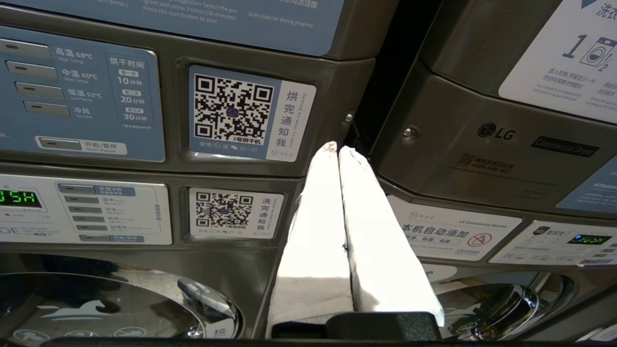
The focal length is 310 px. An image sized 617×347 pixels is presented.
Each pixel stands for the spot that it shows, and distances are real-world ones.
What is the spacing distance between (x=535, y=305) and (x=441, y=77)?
68.0 centimetres

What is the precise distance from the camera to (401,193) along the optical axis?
0.371 meters

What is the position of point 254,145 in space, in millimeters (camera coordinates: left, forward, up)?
(51, 293, 30)

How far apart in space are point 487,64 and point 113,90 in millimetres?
293

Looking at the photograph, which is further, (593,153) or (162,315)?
(162,315)

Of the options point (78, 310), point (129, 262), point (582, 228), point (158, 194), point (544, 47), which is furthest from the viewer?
point (78, 310)

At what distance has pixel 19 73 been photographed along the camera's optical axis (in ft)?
0.704

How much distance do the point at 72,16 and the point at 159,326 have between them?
1.823 ft

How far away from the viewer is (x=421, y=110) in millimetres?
309

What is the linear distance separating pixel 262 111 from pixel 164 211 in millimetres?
161

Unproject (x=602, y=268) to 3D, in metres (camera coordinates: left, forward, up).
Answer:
(-0.521, 0.569, -0.162)

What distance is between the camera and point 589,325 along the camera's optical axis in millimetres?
806

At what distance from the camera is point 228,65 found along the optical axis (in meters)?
0.234

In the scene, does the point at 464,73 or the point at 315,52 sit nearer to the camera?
the point at 315,52

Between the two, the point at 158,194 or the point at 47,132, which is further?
the point at 158,194

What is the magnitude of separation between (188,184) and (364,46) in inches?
8.19

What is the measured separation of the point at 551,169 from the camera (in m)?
0.346

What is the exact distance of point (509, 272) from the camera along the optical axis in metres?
0.527

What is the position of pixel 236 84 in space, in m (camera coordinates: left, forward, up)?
(0.057, 0.247, 0.072)

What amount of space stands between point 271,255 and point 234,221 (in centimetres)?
9.7

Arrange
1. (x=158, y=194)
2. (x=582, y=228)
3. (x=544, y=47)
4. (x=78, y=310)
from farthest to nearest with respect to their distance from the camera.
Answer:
(x=78, y=310) → (x=582, y=228) → (x=158, y=194) → (x=544, y=47)

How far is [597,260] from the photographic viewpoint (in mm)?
533

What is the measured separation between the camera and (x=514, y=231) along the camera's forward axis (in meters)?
0.434
